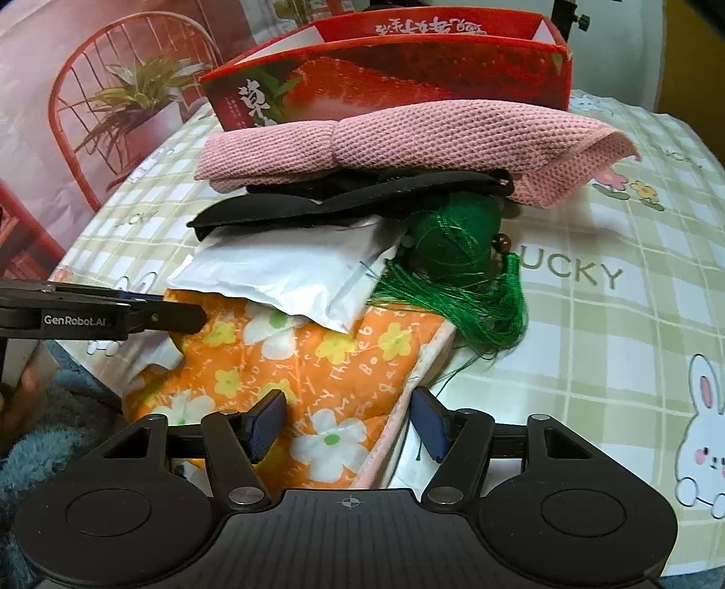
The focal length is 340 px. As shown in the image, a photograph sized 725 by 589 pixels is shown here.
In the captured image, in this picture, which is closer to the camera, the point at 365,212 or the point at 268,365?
the point at 268,365

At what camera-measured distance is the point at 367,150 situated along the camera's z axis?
0.667ft

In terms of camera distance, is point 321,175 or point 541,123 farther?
point 321,175

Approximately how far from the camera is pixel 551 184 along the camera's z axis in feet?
0.56

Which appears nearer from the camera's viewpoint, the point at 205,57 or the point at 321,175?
the point at 321,175

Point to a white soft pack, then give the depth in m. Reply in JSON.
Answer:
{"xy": [290, 267], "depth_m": 0.197}

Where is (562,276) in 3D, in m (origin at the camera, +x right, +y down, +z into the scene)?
(0.136, -0.026, 0.182)

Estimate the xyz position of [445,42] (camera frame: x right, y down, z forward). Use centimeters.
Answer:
(5.9, -16.5, 14.6)

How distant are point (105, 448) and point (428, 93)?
245 mm

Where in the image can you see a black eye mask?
[340,200]

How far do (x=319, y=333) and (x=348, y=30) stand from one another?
0.41 meters

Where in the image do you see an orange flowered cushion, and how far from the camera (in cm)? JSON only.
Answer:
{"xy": [295, 363], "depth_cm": 17.9}

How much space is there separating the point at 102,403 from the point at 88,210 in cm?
53.4

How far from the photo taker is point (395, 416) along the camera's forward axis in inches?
5.99

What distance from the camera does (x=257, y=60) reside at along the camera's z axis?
0.21 meters

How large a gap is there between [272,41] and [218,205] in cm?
23.7

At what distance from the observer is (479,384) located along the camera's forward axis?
0.16m

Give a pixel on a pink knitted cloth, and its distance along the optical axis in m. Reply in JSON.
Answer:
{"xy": [408, 136], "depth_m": 0.188}

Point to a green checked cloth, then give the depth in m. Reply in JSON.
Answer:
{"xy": [612, 326], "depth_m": 0.154}

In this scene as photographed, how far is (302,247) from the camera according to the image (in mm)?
209

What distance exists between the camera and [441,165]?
0.19 m

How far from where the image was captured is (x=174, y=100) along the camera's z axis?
554mm

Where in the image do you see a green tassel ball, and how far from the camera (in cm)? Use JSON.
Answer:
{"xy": [453, 240], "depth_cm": 16.0}
